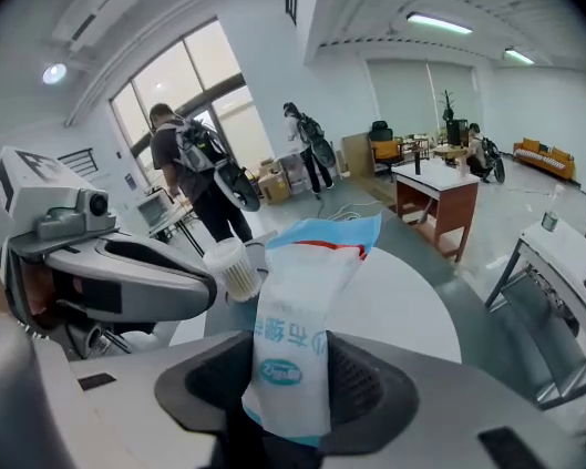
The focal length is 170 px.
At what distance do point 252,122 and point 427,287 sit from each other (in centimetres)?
454.2

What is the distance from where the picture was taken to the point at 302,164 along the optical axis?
337.4 cm

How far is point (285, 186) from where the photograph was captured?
3.371 metres

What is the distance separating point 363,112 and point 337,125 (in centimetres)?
71.3

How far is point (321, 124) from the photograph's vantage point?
11.066 ft

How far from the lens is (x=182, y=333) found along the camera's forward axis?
28.9 cm

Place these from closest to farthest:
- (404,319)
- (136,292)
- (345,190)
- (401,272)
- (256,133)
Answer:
(136,292), (404,319), (401,272), (345,190), (256,133)

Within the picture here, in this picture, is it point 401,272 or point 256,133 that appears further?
point 256,133

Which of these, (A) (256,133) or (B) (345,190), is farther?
(A) (256,133)

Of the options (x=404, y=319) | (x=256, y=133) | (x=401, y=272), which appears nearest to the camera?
(x=404, y=319)

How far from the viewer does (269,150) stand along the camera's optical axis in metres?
3.913

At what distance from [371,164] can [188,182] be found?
3994 mm

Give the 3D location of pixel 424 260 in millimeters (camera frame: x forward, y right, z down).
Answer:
(1113, 1025, 178)

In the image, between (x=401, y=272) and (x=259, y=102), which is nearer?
(x=401, y=272)

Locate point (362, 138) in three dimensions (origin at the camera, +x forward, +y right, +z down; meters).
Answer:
(3.499, 1.596, -2.231)

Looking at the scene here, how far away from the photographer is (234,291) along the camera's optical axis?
21.6 cm

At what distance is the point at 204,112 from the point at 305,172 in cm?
293.5

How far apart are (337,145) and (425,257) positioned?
326.8cm

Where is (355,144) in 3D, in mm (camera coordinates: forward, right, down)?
(3555, 1415, -2068)

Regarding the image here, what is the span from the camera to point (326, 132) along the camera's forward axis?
135.54 inches

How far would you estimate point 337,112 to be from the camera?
3253 millimetres

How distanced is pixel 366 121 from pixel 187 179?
3963 millimetres

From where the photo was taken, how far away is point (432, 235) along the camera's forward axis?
52.26 inches
